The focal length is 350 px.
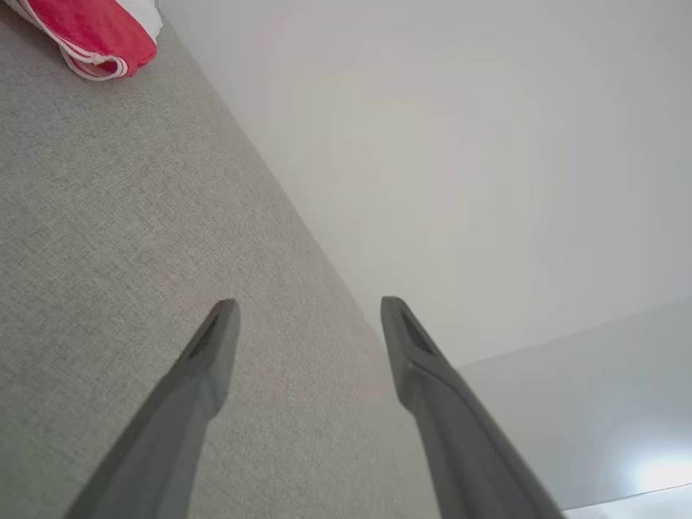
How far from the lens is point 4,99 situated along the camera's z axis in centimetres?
14.5

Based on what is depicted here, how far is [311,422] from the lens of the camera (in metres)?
0.247

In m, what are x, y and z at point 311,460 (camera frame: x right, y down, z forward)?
(-0.023, 0.133, 0.232)

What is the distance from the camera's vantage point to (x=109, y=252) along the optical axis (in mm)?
165

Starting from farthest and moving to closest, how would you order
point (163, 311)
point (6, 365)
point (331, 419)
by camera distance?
point (331, 419)
point (163, 311)
point (6, 365)

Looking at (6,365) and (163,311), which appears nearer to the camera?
(6,365)

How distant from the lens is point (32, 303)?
0.129 m

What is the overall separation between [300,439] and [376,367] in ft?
0.495

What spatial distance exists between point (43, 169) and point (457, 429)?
197mm

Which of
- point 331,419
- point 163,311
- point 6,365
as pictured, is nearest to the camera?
point 6,365

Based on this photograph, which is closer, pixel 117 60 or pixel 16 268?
pixel 16 268

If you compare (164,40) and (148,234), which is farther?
(164,40)

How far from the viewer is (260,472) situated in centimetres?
19.7

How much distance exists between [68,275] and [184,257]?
0.066 m

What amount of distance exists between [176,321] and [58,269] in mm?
61

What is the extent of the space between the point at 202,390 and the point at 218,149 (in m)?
0.257

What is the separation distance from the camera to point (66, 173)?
0.523ft

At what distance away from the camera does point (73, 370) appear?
0.135m

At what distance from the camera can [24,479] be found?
0.112m

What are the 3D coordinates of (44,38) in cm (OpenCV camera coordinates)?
(-17.2, -12.6, 17.5)

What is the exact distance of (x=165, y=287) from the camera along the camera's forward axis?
0.186 m

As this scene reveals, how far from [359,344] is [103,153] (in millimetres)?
269

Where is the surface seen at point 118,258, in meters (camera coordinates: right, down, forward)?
(-0.115, 0.000, 0.168)
